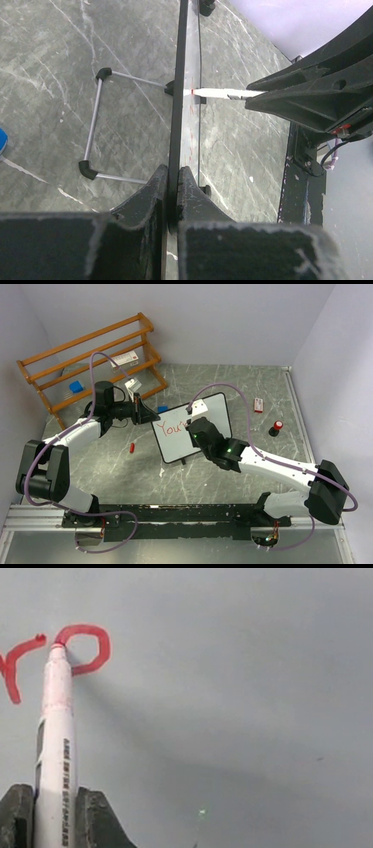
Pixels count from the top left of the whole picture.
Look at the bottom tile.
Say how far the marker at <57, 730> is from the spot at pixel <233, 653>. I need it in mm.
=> 66 mm
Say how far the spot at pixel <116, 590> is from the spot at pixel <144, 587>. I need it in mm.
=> 8 mm
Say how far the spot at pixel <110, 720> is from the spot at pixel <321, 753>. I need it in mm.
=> 76 mm
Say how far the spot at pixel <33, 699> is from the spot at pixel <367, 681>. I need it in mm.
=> 107 mm
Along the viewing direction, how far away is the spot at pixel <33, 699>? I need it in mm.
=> 191 mm
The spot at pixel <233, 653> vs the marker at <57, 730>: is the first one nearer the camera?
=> No
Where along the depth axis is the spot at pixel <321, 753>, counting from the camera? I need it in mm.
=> 226 mm
